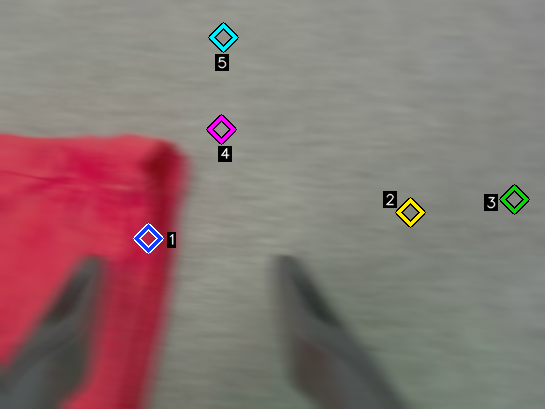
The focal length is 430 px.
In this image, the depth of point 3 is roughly 0.132 m.
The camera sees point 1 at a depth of 0.119 m.
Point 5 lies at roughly 0.152 m from the camera.
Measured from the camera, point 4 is 0.136 m away.
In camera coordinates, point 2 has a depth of 0.128 m.
